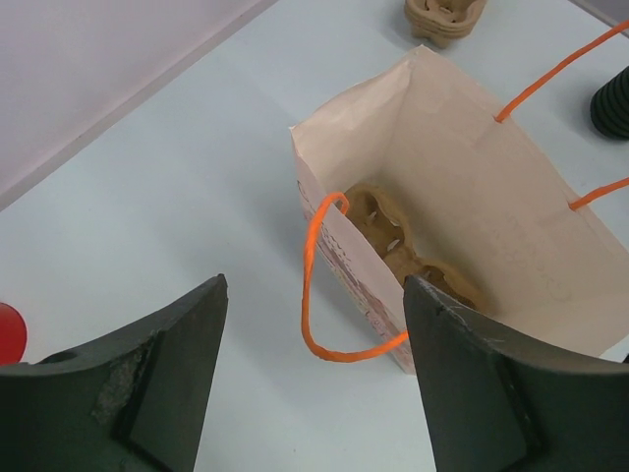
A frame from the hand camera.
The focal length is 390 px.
pixel [543, 305] camera depth (inches) ... 12.9
pixel [91, 450] z-depth (inches) ... 2.6
camera depth of pixel [396, 306] (inches) ... 10.4
pixel [270, 267] depth (from camera) (inches) ... 19.2
